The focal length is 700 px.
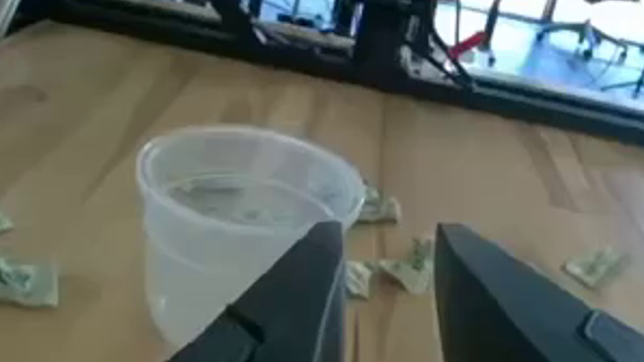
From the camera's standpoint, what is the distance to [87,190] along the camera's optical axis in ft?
1.486

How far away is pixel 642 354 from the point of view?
6.8cm

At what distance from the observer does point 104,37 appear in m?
0.737

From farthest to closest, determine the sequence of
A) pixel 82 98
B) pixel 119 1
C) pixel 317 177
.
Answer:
pixel 119 1 → pixel 82 98 → pixel 317 177

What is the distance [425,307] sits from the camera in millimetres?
408

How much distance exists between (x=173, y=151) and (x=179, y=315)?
0.078 metres

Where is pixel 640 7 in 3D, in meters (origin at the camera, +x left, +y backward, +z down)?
(-2.019, -4.342, -1.099)

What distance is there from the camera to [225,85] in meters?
0.678

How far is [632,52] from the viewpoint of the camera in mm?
4441

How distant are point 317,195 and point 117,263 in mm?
118

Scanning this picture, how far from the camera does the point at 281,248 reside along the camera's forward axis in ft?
0.947

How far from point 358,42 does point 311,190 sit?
399 millimetres

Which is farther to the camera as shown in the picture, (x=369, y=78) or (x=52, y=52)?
(x=369, y=78)

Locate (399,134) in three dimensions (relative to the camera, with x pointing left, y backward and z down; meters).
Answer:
(-0.071, -0.645, -0.043)

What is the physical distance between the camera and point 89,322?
34.5cm

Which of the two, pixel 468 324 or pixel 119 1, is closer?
pixel 468 324

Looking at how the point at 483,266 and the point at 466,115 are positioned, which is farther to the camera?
the point at 466,115

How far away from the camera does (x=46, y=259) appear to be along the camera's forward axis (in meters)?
0.381

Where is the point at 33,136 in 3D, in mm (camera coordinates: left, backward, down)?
(205, -503, -32)

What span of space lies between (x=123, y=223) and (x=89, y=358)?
11.9 cm

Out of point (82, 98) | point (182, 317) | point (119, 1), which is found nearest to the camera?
point (182, 317)

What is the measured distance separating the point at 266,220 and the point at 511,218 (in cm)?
24.0
